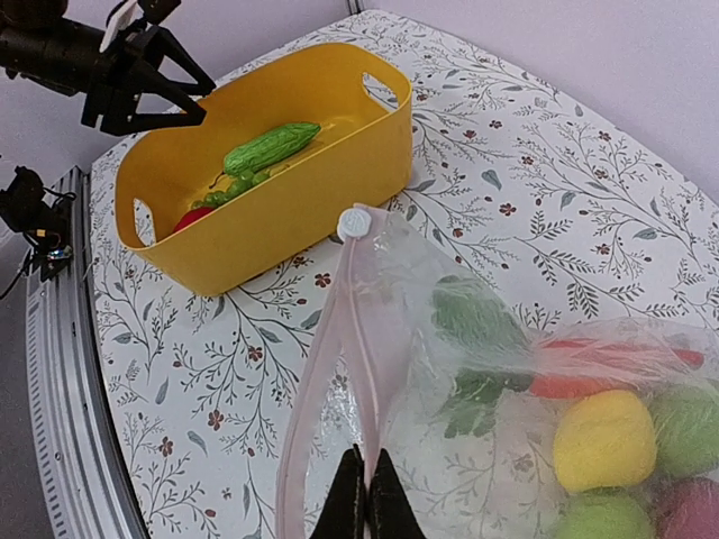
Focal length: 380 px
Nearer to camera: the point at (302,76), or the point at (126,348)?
the point at (126,348)

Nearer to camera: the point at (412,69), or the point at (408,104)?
the point at (408,104)

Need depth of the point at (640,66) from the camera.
33.0 centimetres

